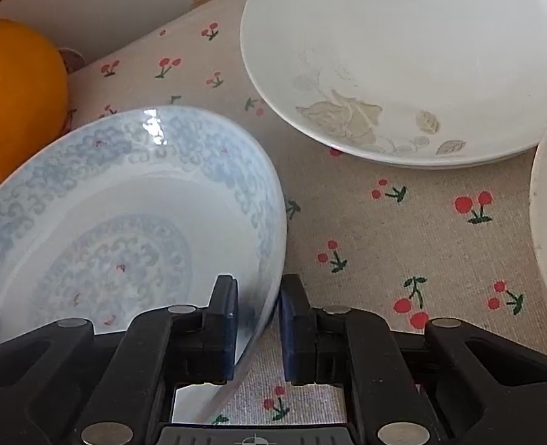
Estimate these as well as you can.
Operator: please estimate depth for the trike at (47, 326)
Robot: No trike in this image.
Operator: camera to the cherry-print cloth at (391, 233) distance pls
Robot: Roughly 180 millimetres.
